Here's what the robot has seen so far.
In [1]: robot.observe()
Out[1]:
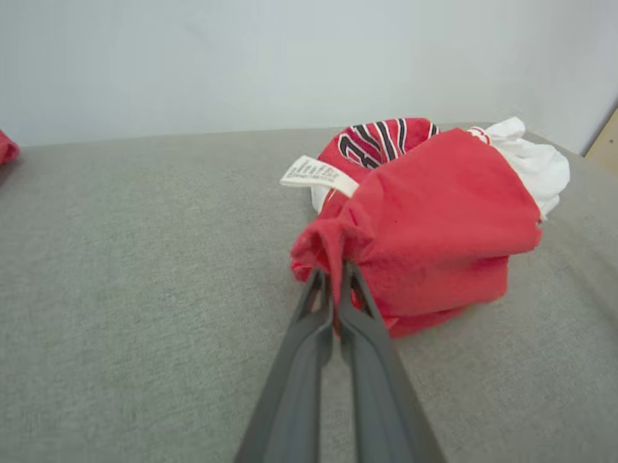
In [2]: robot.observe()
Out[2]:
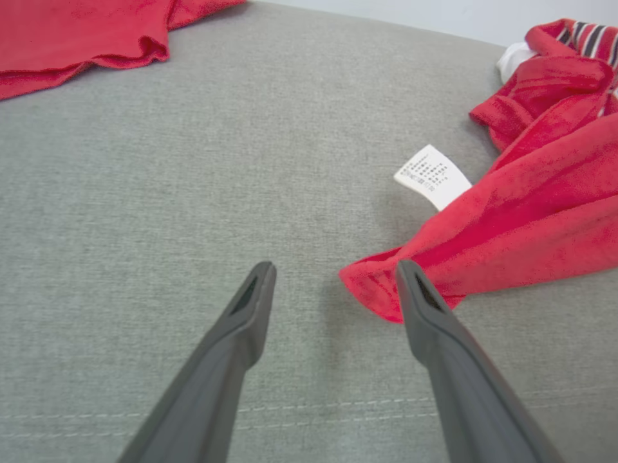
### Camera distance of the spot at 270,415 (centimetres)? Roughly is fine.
~12 cm

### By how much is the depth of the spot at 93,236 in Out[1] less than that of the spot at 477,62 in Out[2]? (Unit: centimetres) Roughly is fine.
8 cm

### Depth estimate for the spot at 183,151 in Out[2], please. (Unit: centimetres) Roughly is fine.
~17 cm

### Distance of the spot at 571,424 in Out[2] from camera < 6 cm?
No

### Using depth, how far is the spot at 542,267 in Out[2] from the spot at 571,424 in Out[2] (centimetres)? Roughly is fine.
~7 cm

